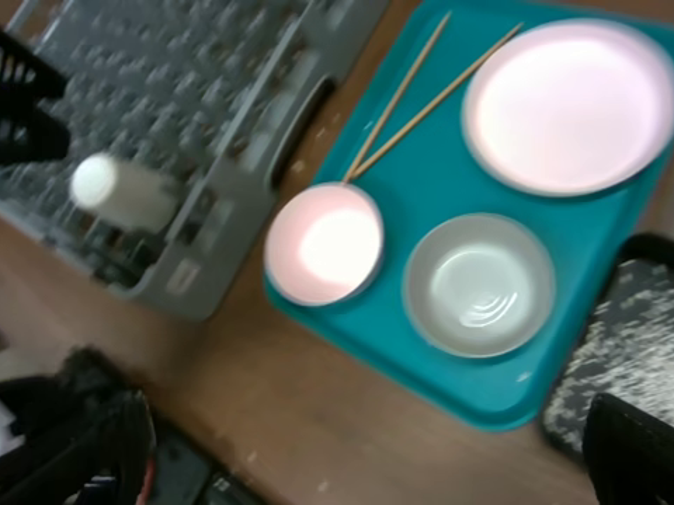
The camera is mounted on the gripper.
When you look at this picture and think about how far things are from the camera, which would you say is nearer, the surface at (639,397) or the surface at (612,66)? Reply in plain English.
The nearer to the camera, of the surface at (639,397) and the surface at (612,66), is the surface at (639,397).
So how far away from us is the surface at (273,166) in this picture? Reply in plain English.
Along the camera's viewing axis, the surface at (273,166) is 50.9 centimeters out.
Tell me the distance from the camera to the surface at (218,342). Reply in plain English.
From the lens, the surface at (218,342) is about 51.2 centimeters away.
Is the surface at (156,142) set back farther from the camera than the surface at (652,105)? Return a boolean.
True
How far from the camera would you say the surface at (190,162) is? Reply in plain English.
The surface at (190,162) appears at a camera distance of 58.6 centimeters.
